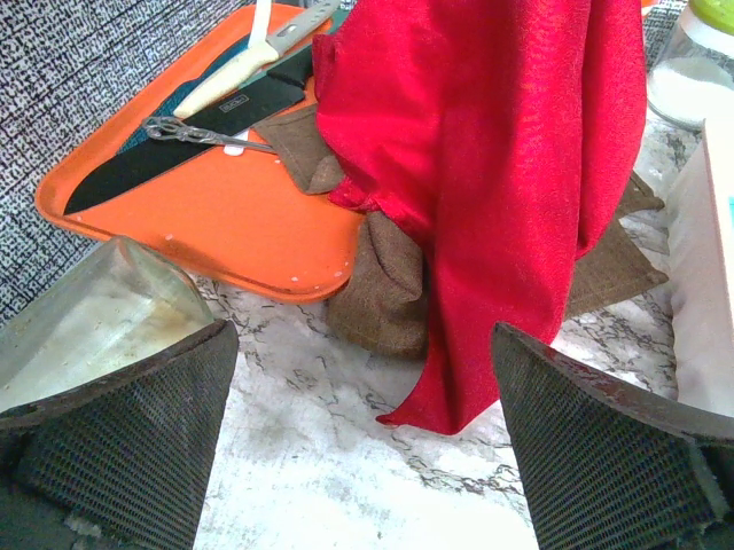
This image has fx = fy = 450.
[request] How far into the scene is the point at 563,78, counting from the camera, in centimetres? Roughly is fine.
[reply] 18 cm
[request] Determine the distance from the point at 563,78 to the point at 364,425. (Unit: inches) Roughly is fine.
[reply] 7 in
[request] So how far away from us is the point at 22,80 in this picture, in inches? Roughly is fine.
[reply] 10 in
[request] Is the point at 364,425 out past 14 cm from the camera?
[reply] yes
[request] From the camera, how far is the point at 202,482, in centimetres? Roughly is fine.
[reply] 12 cm
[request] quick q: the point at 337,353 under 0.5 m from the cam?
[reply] yes
